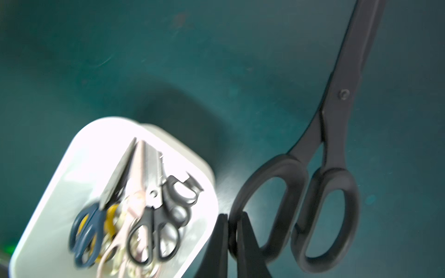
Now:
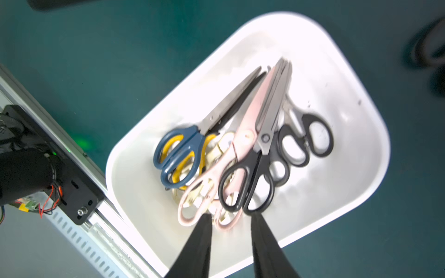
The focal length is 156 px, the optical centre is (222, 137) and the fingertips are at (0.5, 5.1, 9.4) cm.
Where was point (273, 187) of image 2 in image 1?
[179, 229]
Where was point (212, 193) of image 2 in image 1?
[125, 257]
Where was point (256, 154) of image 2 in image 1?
[150, 210]
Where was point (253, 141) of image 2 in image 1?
[145, 200]
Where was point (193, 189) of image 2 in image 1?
[108, 260]
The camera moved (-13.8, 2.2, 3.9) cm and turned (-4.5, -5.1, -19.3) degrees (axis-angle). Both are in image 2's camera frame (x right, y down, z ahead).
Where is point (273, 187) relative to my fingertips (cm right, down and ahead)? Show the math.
In image 1: (179, 229)
Lens distortion: small
With the camera's turn undone = (179, 229) rotated by (4.5, 5.1, 19.3) degrees = (171, 196)
Disparity in x = 171 - 273 = -102 px
Pixels from centre = 171 - 222 = -51 px
Depth = (focal length * move right - pixels from centre * move ahead) / disparity = (156 * (-13.8) - (-51) * 3.9) / (-102) = (-2152.8 - (-198.9)) / (-102) = -1953.9 / (-102) = 19.2 cm
Right of the camera ~ 6.2 cm
Down from the camera ~ 5.8 cm
Offset = (right, down, depth) - fingertips = (6.2, 5.8, 19.2) - (0.5, 5.1, 9.4) = (5.7, 0.7, 9.8) cm
Between the fingers? no
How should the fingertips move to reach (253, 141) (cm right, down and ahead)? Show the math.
In image 1: (145, 200)
Lens distortion: small
With the camera's turn undone = (145, 200) rotated by (4.5, 5.1, 19.3) degrees = (150, 159)
Disparity in x = 150 - 253 = -103 px
Pixels from centre = 150 - 222 = -72 px
Depth = (focal length * move right - pixels from centre * move ahead) / disparity = (156 * (-13.8) - (-72) * 3.9) / (-103) = (-2152.8 - (-280.8)) / (-103) = -1872 / (-103) = 18.2 cm
Right of the camera = (x - centre x) * depth / focal length = (253 - 222) * 18.2 / 156 = 3.6 cm
Down from the camera = (y - centre y) * depth / focal length = (141 - 137) * 18.2 / 156 = 0.5 cm
Offset = (right, down, depth) - fingertips = (3.6, 0.5, 18.2) - (0.5, 5.1, 9.4) = (3.1, -4.6, 8.8) cm
Between the fingers? no
